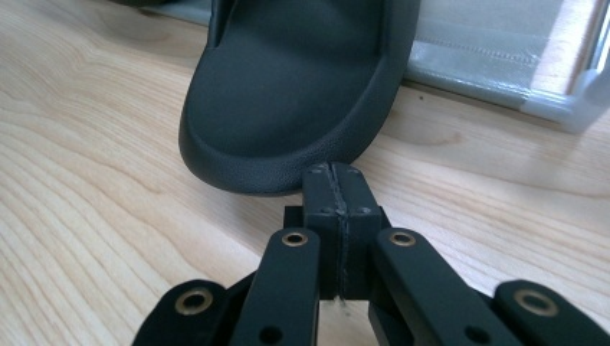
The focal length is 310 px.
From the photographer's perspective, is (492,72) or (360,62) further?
(492,72)

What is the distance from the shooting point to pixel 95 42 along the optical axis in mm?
245

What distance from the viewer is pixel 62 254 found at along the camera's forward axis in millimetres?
157

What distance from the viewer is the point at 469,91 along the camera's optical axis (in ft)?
0.50

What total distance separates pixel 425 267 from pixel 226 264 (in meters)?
0.10

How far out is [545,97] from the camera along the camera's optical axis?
136 mm

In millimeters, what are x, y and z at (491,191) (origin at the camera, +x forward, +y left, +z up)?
(132, -79, -8)

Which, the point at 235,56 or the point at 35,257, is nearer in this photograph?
the point at 235,56

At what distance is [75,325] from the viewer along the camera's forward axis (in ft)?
0.45

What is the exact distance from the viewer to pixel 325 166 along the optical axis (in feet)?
0.31

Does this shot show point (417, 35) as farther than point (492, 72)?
Yes

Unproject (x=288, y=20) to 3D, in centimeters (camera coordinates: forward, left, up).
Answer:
(12.8, 0.6, 6.2)

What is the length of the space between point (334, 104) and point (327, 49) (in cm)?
2.9

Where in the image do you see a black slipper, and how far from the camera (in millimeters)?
(288, 108), 103 millimeters

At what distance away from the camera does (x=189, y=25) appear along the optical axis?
0.23 meters

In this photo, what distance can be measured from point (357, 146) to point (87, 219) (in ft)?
0.50

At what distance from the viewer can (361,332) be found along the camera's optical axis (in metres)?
0.12

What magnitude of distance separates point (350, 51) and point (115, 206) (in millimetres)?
142
